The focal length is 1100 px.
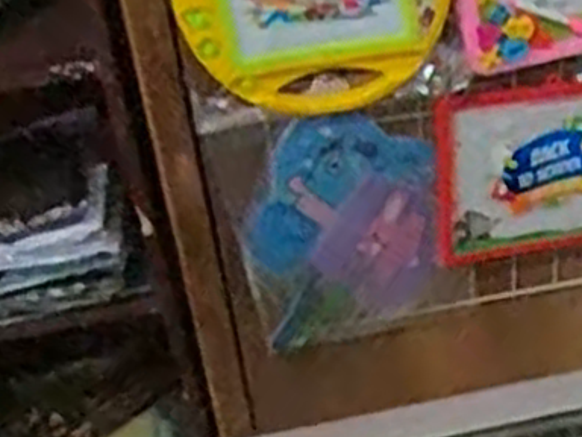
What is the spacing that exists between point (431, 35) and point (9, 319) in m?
0.60

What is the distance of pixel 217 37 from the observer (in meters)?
1.19

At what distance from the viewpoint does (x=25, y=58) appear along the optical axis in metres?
1.33

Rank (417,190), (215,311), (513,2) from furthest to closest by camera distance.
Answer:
(215,311) > (417,190) > (513,2)

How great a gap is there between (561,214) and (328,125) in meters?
0.33

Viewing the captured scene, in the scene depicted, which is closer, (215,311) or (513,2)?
(513,2)

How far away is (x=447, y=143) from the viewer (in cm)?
129.2

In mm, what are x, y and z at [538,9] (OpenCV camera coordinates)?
(277, -234, 1212)

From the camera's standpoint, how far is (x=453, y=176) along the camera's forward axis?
132.0 centimetres

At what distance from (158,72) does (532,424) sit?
88.0 centimetres

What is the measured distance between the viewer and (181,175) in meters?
1.35

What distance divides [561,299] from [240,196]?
1.500 feet

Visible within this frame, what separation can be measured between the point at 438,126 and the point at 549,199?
0.18m

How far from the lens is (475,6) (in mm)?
1199

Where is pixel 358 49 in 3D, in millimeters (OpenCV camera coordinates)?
(75, -184, 1211)

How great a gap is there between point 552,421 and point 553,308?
101.8 centimetres

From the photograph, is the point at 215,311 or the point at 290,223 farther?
the point at 215,311

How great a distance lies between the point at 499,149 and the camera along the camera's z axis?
130.2 centimetres

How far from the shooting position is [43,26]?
4.389 feet

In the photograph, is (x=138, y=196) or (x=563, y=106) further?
(x=138, y=196)

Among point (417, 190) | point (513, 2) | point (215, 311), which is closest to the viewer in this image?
point (513, 2)

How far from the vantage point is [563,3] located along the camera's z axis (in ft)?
3.97

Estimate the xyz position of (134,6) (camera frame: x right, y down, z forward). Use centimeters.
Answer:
(-16.8, -23.2, 126.0)
